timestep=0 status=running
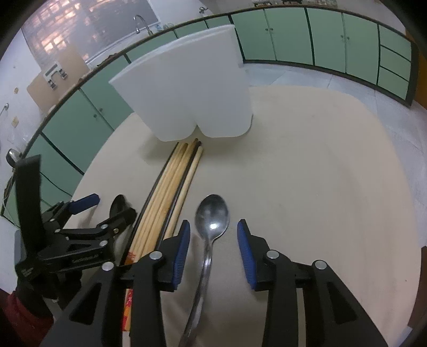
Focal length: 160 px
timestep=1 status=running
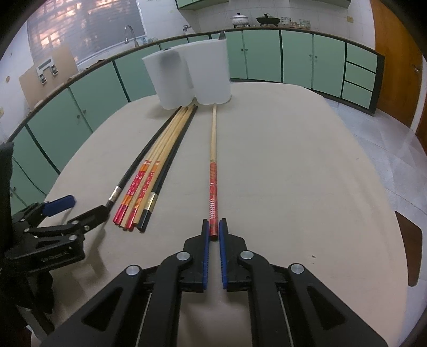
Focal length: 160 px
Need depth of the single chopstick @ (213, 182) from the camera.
15.5 centimeters

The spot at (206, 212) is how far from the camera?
13.9 centimeters

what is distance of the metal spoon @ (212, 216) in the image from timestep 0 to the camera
14.0 centimeters

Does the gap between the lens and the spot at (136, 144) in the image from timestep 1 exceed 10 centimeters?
yes

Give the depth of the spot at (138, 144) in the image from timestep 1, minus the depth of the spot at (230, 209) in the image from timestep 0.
9.2 centimeters

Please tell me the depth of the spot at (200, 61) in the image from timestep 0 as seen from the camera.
10.6 centimeters

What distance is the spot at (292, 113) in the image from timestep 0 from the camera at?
18.4 centimeters

